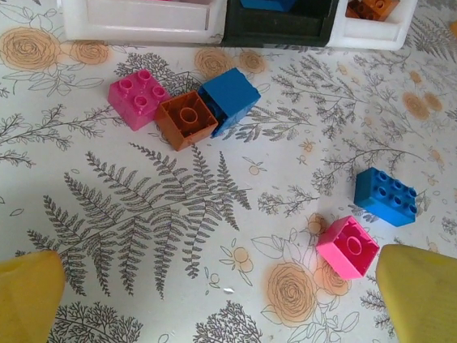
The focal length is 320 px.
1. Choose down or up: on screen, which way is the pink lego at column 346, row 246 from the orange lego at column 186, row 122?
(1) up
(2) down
2
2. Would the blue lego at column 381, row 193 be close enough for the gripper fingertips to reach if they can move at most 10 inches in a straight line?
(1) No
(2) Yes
2
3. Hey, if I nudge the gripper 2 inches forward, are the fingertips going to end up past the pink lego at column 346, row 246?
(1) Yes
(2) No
2
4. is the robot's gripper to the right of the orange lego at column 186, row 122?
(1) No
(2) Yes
2
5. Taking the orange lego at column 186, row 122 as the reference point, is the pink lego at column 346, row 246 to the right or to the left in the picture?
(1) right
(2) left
1
